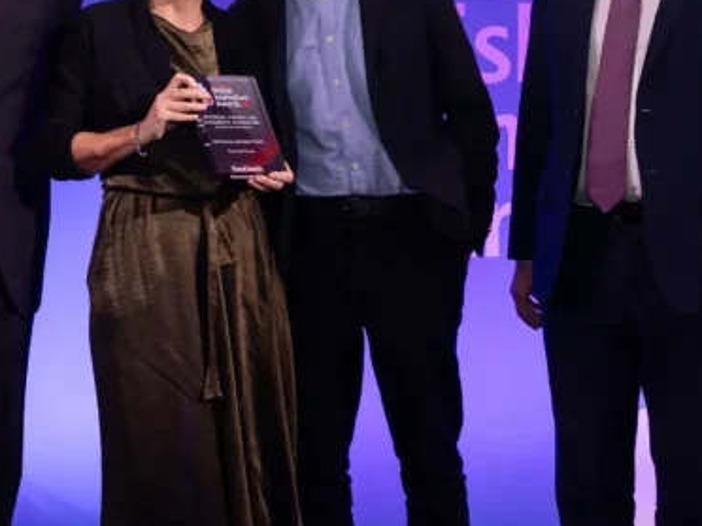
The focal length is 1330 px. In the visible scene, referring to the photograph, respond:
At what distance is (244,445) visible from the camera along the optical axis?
109 inches

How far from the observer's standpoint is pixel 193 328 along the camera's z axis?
2721 mm

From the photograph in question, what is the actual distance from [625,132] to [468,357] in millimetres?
1857

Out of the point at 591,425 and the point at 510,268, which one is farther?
the point at 510,268

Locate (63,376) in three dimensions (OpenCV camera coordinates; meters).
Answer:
(-1.01, 0.40, 4.65)

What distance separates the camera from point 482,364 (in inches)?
184

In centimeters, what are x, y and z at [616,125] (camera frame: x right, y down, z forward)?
(58, -30, 293)

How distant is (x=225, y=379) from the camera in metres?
2.75

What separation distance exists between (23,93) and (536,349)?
7.75 ft

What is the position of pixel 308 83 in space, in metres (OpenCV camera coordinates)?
(-0.10, -0.41, 3.01)

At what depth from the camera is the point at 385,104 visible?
117 inches

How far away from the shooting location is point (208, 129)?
2.62m

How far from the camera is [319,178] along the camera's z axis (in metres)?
3.00

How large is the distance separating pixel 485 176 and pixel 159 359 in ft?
2.96

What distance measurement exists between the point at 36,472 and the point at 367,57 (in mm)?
2361

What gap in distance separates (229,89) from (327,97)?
16.4 inches

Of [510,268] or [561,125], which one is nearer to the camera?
[561,125]

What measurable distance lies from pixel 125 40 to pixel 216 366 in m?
0.71

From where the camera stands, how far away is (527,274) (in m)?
3.29

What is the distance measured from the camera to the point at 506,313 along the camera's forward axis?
15.3 feet
